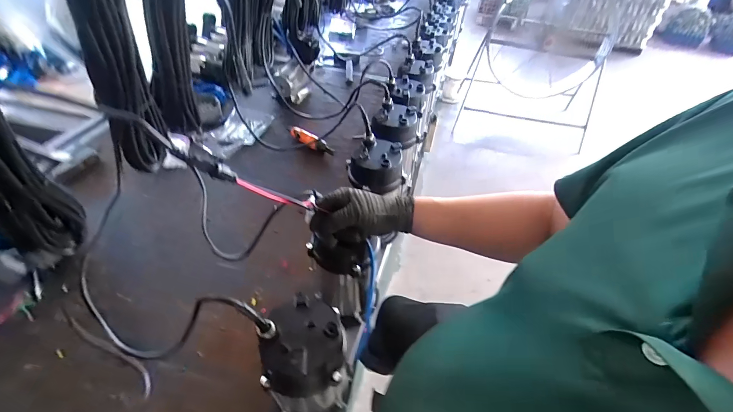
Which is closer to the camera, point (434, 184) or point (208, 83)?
point (208, 83)

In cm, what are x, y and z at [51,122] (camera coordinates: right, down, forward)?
(-124.2, -33.0, 137.3)

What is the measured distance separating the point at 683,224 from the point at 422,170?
7.179 ft

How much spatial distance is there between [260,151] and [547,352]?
3.360 ft

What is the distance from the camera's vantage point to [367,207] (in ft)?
1.711

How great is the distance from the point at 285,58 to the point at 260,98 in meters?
0.450

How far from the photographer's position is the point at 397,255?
69.05 inches

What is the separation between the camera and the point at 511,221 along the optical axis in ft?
1.665

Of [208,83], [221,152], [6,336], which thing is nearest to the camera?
[6,336]

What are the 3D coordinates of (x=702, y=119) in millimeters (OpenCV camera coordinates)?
(254, -65, 257)

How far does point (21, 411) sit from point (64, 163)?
2.154ft

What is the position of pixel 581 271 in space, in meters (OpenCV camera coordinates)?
(0.160, 0.049, 0.255)

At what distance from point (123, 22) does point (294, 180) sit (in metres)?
0.680

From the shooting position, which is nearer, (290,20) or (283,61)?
(290,20)

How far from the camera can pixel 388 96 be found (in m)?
0.874

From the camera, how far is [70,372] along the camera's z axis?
25.48 inches

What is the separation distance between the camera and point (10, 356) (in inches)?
25.42

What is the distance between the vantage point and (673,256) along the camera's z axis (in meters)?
0.202

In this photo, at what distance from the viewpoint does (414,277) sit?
1732mm

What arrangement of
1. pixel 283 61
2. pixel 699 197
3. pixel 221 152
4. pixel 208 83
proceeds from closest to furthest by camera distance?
pixel 699 197, pixel 221 152, pixel 208 83, pixel 283 61

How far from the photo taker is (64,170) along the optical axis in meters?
0.979

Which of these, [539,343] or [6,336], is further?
[6,336]

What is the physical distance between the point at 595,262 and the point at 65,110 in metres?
1.783
